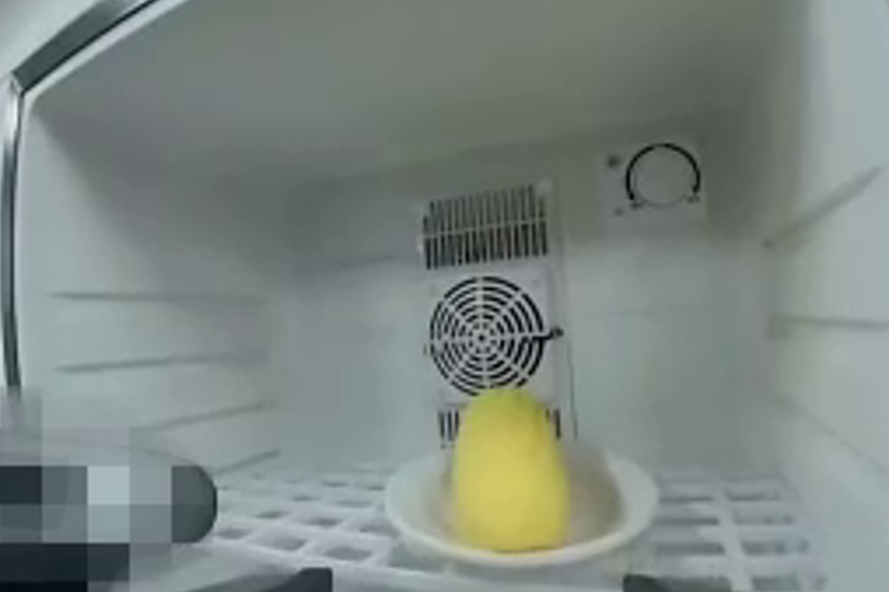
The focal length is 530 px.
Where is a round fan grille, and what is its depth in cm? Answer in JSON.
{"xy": [488, 334], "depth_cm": 36.0}
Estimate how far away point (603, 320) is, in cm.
33.6
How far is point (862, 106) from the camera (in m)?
0.128
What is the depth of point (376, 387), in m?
0.390
